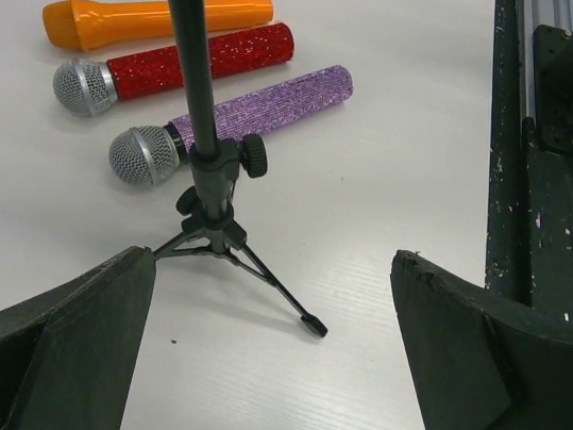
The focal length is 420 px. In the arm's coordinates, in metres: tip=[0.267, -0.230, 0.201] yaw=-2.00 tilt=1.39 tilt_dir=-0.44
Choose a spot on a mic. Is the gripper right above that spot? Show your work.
Mic: at (145, 156)
Where the gripper would land: (257, 355)
Error right in the picture ≈ -0.096 m
Error up in the picture ≈ 0.145 m
Picture right, in the arm's axes = (cos(yaw), sin(yaw)) = (cos(-2.00), sin(-2.00)) = (-0.416, -0.909)
Picture up, in the arm's axes = (-sin(yaw), cos(yaw)) = (0.909, -0.416)
Move = error right × picture right + error up × picture up = -0.096 × (-0.416, -0.909) + 0.145 × (0.909, -0.416) = (0.172, 0.027) m
Target = tip + move = (0.267, -0.230) + (0.172, 0.027) = (0.439, -0.203) m
Length of the move = √(0.172² + 0.027²) = 0.174 m
Lined up (within 0.02 m)? 0.174 ≥ 0.02, so no
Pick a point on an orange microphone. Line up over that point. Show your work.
Orange microphone: at (85, 25)
Where the gripper would land: (257, 355)
Error right in the picture ≈ -0.174 m
Error up in the picture ≈ 0.292 m
Picture right, in the arm's axes = (cos(yaw), sin(yaw)) = (cos(-2.00), sin(-2.00)) = (-0.416, -0.909)
Picture up, in the arm's axes = (-sin(yaw), cos(yaw)) = (0.909, -0.416)
Move = error right × picture right + error up × picture up = -0.174 × (-0.416, -0.909) + 0.292 × (0.909, -0.416) = (0.338, 0.037) m
Target = tip + move = (0.267, -0.230) + (0.338, 0.037) = (0.605, -0.193) m
Length of the move = √(0.338² + 0.037²) = 0.340 m
Already lined up (within 0.02 m)? 0.340 ≥ 0.02, so no
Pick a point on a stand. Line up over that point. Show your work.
Stand: at (215, 158)
Where the gripper would land: (257, 355)
Error right in the picture ≈ -0.027 m
Error up in the picture ≈ 0.064 m
Picture right, in the arm's axes = (cos(yaw), sin(yaw)) = (cos(-2.00), sin(-2.00)) = (-0.416, -0.909)
Picture up, in the arm's axes = (-sin(yaw), cos(yaw)) = (0.909, -0.416)
Move = error right × picture right + error up × picture up = -0.027 × (-0.416, -0.909) + 0.064 × (0.909, -0.416) = (0.069, -0.002) m
Target = tip + move = (0.267, -0.230) + (0.069, -0.002) = (0.336, -0.232) m
Length of the move = √(0.069² + (-0.002)²) = 0.069 m
Already lined up (within 0.02 m)? 0.069 ≥ 0.02, so no
